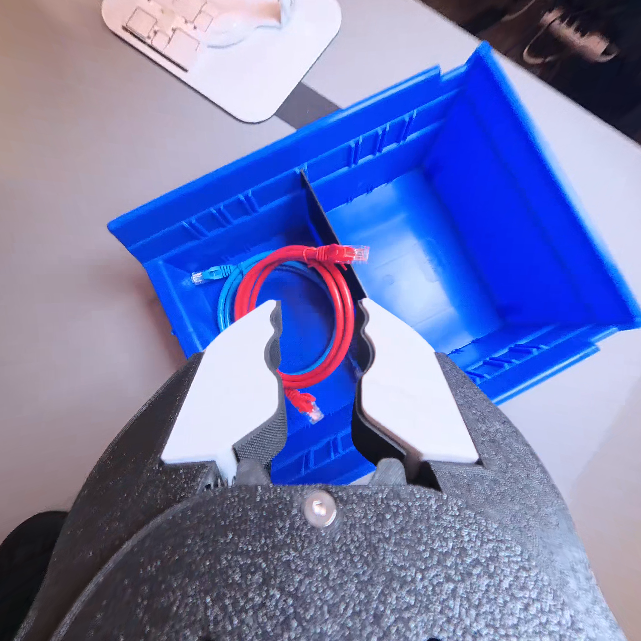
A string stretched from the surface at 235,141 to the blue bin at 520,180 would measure 26.7 centimeters.
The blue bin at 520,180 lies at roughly 19.6 centimeters from the camera.
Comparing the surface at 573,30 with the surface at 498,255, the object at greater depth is the surface at 573,30.
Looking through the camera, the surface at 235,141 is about 28.5 centimeters away.
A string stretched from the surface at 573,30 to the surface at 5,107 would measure 165.0 centimeters.
